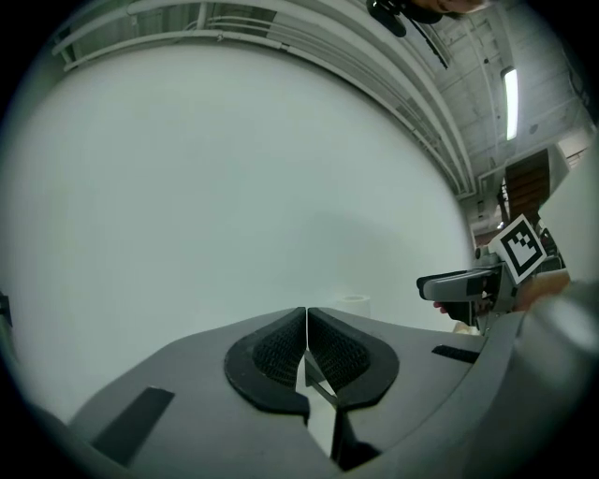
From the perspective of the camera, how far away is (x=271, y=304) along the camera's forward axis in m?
0.220

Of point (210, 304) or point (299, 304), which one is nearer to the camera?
point (210, 304)

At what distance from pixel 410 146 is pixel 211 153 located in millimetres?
1523

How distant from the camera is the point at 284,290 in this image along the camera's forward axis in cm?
23.6

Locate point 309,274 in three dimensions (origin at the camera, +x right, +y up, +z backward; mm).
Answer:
(15, -69, -263)

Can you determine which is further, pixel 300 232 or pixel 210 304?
pixel 300 232

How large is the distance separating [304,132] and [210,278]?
1.431 feet

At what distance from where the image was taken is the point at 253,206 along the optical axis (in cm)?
24.5

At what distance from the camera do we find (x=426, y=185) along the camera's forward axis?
826 millimetres

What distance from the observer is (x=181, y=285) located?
0.548 feet

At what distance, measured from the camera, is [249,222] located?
23.7cm

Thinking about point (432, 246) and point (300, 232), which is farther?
point (432, 246)

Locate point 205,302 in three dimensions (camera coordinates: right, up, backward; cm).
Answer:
(-14.4, -9.7, -17.7)

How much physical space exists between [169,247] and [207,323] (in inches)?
5.08

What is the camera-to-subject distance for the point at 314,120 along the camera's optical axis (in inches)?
15.78

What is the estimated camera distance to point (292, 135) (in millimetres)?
334

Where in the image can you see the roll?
(354, 304)

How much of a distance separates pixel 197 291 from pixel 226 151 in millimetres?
269
